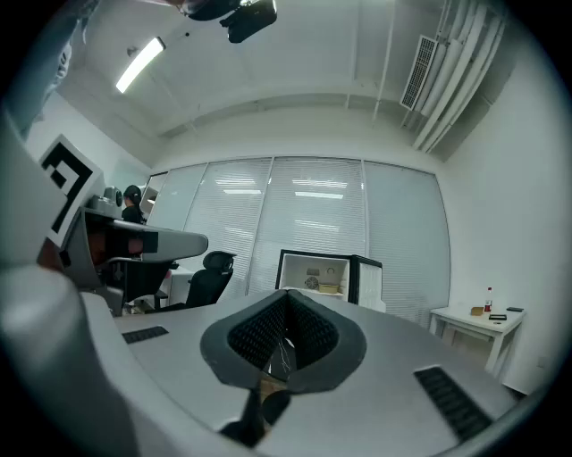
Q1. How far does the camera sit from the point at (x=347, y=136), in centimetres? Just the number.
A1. 155.5

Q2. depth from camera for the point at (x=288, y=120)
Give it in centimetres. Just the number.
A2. 182.4

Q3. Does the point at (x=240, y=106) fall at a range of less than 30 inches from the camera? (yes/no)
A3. no

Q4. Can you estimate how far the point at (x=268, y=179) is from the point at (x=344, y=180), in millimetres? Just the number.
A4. 888

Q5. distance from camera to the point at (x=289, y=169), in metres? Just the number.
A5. 1.581

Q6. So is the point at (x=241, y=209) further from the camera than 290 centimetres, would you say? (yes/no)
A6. no

